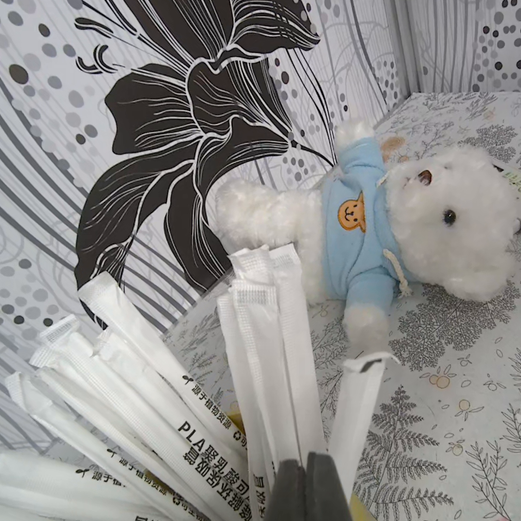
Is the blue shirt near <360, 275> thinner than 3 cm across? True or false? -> false
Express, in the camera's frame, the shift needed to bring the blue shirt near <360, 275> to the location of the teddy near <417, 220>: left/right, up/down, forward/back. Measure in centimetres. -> 4.4 cm to the right / 4.6 cm up / 3.4 cm back
